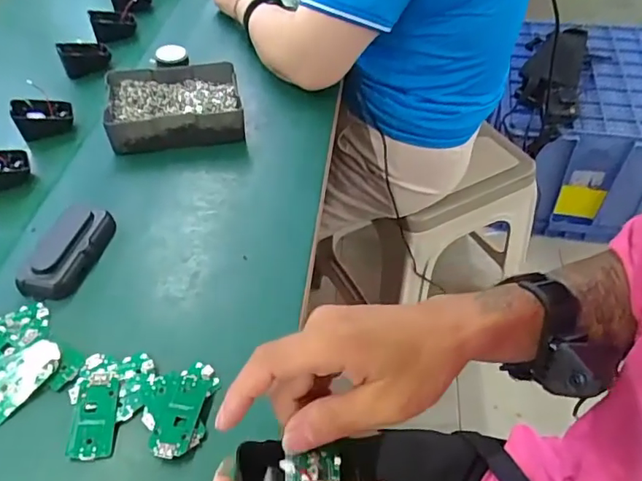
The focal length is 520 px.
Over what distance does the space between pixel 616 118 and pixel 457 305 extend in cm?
120.6

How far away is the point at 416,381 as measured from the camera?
0.28 metres

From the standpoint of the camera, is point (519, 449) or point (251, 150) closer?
point (519, 449)

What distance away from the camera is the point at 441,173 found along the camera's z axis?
83.9cm

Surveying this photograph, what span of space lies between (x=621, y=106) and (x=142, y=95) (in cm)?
119.8

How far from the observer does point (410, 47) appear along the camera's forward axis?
70.9 centimetres

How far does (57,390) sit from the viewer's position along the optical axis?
41.7cm

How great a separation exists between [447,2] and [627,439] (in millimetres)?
539

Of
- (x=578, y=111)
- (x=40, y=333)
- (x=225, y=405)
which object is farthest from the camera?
(x=578, y=111)

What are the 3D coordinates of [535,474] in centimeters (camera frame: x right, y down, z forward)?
(19.5, 21.3, 47.1)

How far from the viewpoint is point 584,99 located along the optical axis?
4.305ft

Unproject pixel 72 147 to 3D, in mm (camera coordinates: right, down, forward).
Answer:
(-313, -117, 652)

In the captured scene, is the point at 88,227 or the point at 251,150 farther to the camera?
the point at 251,150

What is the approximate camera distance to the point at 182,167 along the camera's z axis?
616 mm

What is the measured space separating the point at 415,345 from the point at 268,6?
608mm

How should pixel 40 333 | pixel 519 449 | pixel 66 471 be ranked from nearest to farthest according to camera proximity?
pixel 66 471, pixel 40 333, pixel 519 449

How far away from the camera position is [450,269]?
149.5cm

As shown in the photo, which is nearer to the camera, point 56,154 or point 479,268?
point 56,154

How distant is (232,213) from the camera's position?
56.9 cm

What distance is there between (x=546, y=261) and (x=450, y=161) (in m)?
0.79

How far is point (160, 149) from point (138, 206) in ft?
0.36

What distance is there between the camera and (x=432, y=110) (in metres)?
0.76

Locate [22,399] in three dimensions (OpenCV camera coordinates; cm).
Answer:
(-23.4, 12.5, 40.6)
